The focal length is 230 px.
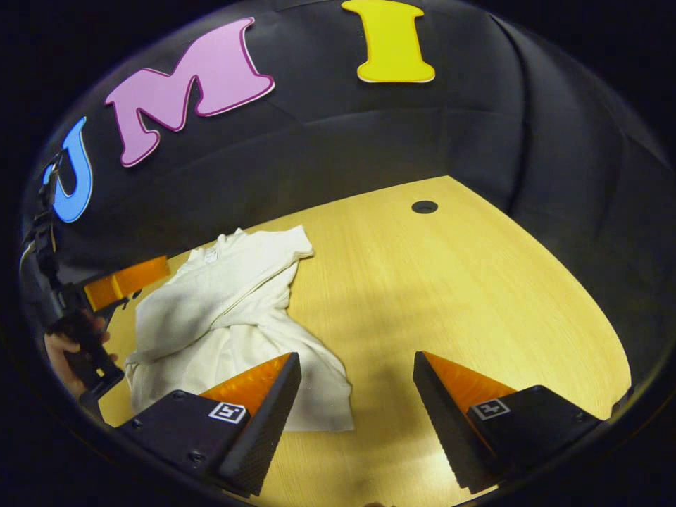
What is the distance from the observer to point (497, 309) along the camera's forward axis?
22.2 cm

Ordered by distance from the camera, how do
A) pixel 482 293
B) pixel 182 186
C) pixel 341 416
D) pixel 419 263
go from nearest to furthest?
1. pixel 341 416
2. pixel 482 293
3. pixel 419 263
4. pixel 182 186

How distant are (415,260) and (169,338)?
18.83 inches

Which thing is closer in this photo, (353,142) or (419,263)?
(419,263)

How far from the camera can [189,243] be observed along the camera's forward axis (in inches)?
22.97

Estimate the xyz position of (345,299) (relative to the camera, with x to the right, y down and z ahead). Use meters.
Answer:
(0.010, 0.075, 0.316)

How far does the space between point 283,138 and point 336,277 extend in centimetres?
34.3

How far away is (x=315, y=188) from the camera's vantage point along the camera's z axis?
20.85 inches

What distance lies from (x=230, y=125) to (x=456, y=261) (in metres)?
0.51

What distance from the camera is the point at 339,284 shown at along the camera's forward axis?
34.2cm

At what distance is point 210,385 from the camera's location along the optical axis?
23.8 centimetres

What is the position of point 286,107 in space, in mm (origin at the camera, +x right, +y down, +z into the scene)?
(-107, -333, 356)

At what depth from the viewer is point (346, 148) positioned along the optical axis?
0.46 metres

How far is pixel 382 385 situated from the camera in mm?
200

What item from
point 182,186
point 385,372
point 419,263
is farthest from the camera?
point 182,186

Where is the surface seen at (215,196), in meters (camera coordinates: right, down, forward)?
(-0.302, -0.161, 0.484)

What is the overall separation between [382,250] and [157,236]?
0.64 m

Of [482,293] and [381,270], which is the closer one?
[482,293]

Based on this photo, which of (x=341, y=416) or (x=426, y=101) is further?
(x=426, y=101)

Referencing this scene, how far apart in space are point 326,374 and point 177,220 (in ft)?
1.90

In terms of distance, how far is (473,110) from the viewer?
391mm

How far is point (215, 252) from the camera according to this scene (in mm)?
527

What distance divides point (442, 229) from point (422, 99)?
13.84 inches
